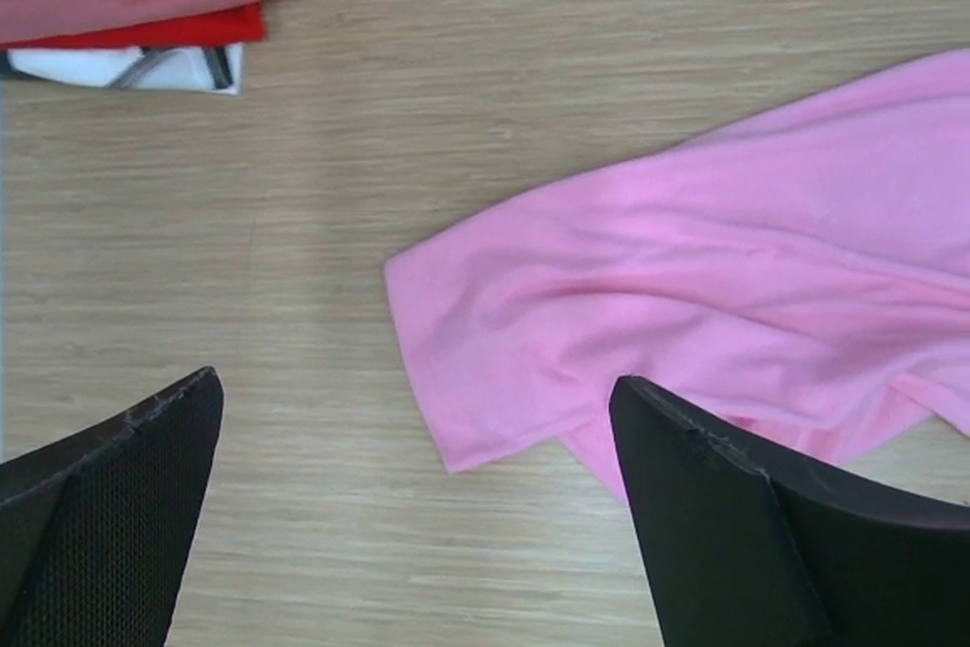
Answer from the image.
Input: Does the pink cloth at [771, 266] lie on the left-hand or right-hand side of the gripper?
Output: right
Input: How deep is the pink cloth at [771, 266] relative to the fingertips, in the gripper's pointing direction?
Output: about 6.2 inches
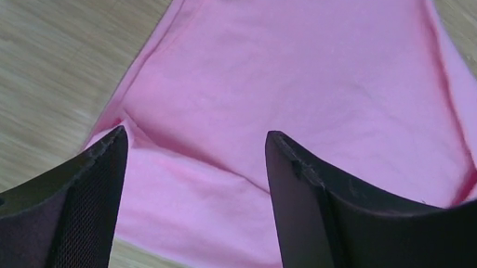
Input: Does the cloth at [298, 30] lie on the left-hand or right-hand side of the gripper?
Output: right
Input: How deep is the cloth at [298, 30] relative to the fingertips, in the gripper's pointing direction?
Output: about 6.7 inches
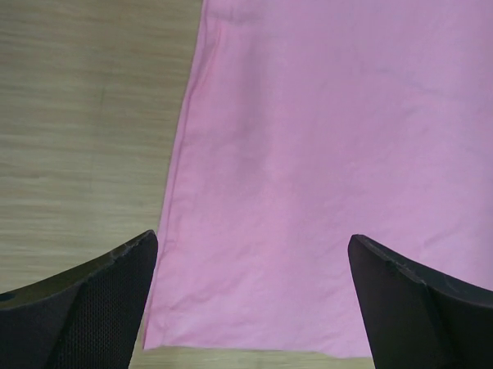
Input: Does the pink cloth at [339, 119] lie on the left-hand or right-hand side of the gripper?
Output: right
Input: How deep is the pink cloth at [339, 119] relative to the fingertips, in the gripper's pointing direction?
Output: about 7.9 inches
